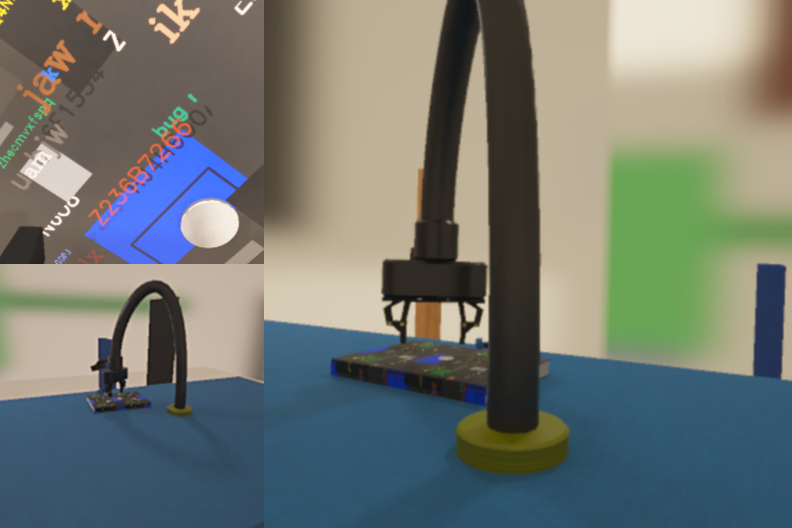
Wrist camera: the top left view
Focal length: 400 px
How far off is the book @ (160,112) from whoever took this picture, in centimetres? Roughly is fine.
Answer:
12 centimetres
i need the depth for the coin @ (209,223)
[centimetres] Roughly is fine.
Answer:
13 centimetres
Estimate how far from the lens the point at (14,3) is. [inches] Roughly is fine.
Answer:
4 inches
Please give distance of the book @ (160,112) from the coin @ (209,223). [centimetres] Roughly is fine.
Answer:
4 centimetres
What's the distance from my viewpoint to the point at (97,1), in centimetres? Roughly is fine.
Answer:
10 centimetres
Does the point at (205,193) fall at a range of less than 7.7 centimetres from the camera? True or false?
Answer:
false
